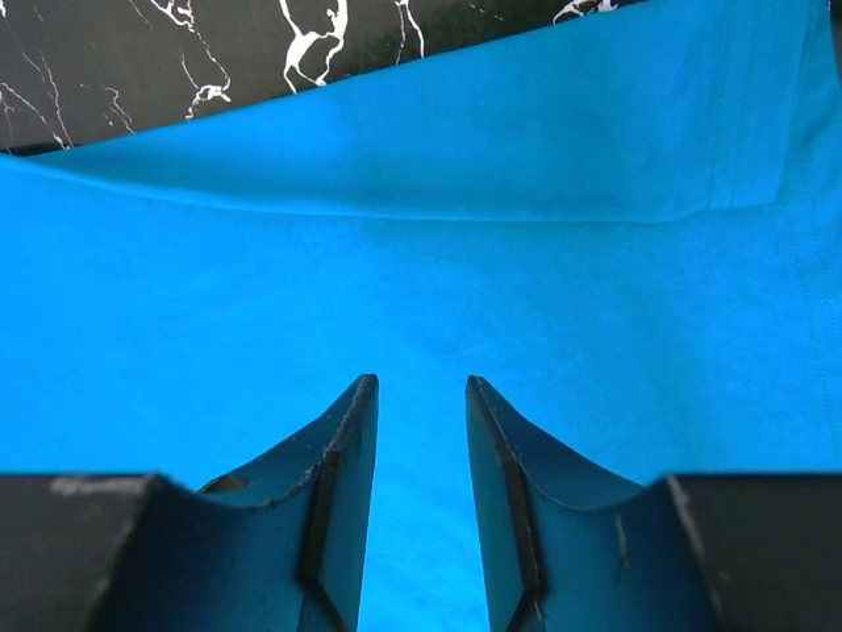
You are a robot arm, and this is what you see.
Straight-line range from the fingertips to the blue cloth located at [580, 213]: 9.5 centimeters.
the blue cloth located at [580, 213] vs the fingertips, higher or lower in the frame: Higher.
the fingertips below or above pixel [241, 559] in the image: Above.
